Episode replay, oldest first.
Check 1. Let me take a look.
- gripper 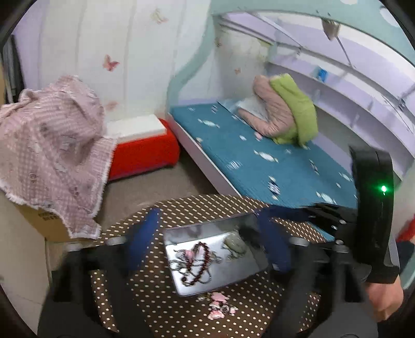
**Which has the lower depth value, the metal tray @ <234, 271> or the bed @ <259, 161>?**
Between the metal tray @ <234, 271> and the bed @ <259, 161>, the one that comes first in depth is the metal tray.

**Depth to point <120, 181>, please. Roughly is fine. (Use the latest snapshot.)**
The camera sees point <120, 181> at a depth of 1160 mm.

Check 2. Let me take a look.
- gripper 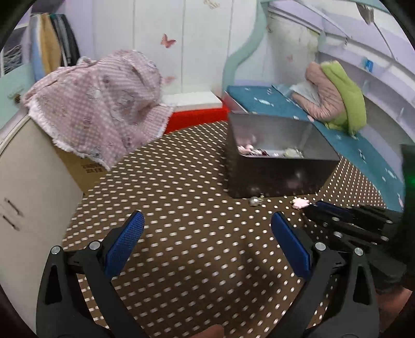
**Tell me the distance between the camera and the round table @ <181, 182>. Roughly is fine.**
From the viewpoint of this photo, the round table @ <181, 182> is 205 mm away.

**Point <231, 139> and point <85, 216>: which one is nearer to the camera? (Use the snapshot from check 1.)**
Weighing point <231, 139> against point <85, 216> for camera distance, the nearer is point <85, 216>.

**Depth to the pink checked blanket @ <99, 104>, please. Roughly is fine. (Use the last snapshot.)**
The scene depth at the pink checked blanket @ <99, 104> is 497 mm.

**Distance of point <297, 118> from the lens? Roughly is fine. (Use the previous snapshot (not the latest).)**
The scene depth at point <297, 118> is 1056 mm.

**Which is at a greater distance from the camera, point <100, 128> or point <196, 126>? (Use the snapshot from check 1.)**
From the camera's viewpoint, the farther of point <100, 128> and point <196, 126> is point <196, 126>.

